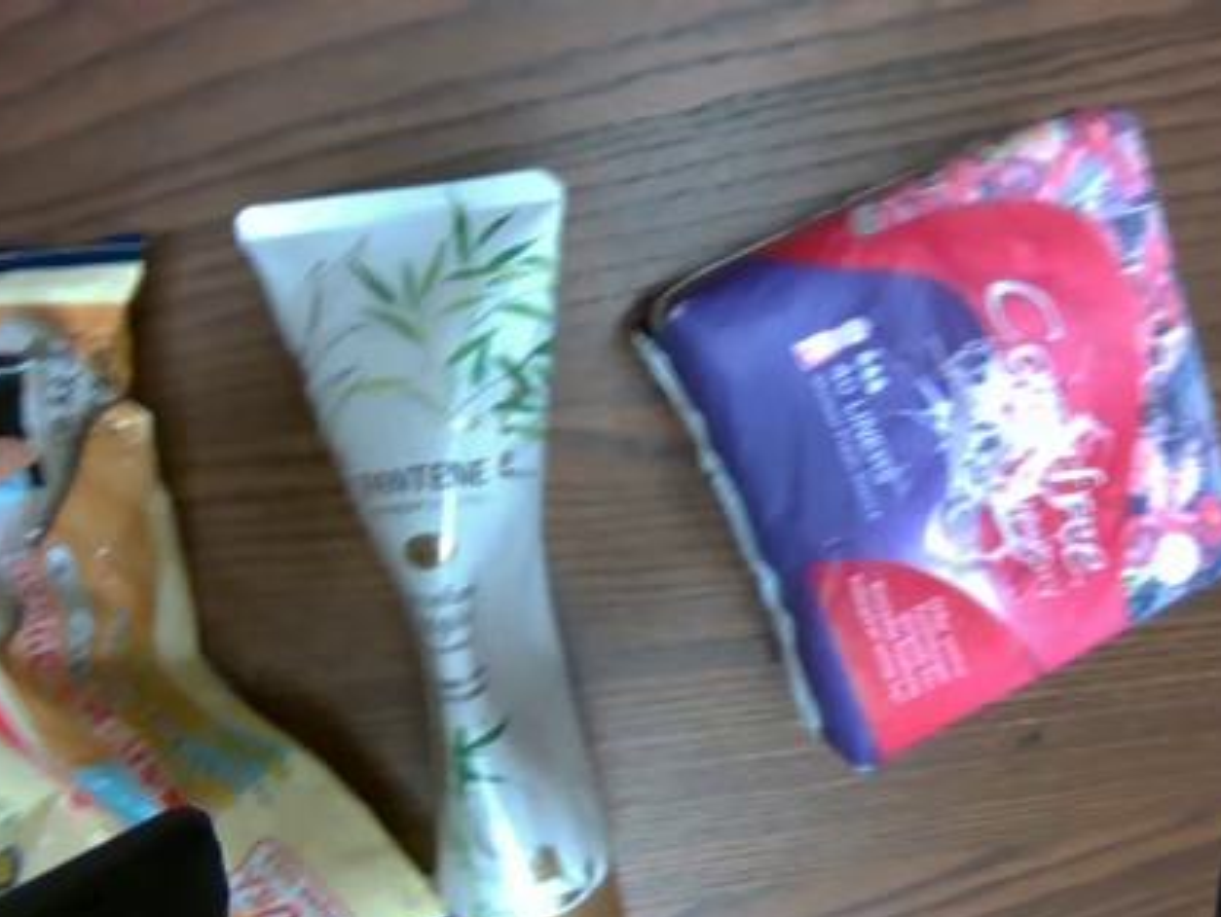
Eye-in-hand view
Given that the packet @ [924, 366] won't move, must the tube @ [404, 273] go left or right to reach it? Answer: Right.
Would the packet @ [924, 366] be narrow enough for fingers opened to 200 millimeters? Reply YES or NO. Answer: YES.
